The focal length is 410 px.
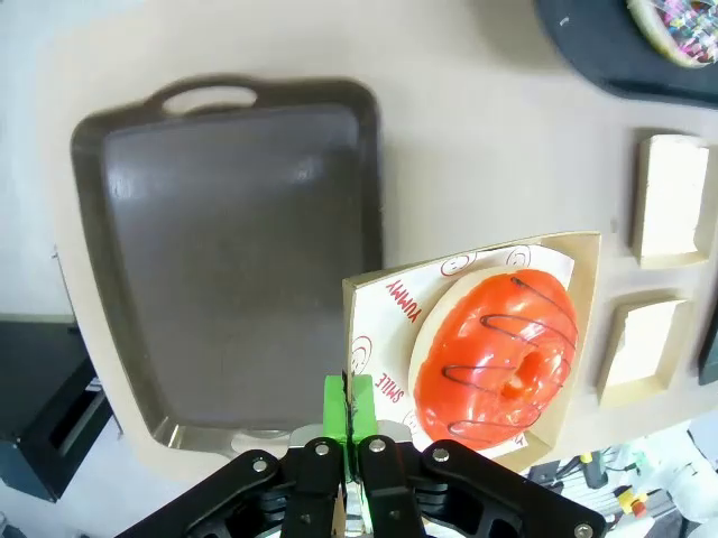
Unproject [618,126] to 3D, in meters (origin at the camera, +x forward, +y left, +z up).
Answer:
(0.332, -0.263, 0.149)

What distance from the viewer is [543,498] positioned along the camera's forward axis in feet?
0.262

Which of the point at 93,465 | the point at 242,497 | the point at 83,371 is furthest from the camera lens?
the point at 93,465

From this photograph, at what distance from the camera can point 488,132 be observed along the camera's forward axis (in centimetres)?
33.6

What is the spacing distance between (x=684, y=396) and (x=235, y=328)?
2.205ft

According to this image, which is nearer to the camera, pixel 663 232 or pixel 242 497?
pixel 242 497

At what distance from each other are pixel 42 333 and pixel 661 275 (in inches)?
69.68

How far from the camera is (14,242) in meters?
1.180

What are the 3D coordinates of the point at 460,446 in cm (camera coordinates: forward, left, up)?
(10.2, -2.8, -4.7)

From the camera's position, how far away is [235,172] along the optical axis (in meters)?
0.339

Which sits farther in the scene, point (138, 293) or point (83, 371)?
point (83, 371)

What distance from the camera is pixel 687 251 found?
38.6 cm

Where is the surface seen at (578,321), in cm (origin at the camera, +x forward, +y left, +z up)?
(19.1, -11.6, -2.5)

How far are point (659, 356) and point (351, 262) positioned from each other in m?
0.444

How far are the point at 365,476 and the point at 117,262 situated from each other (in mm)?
373

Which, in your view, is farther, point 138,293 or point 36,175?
point 36,175

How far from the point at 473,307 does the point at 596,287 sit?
32.6cm

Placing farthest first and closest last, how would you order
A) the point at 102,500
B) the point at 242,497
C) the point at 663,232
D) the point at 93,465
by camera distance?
the point at 102,500, the point at 93,465, the point at 663,232, the point at 242,497

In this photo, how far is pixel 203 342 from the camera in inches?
15.87

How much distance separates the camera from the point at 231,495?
8.7cm

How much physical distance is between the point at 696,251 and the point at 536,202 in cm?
26.0

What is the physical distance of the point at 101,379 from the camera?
42.8 cm

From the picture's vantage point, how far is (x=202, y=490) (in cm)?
8.7
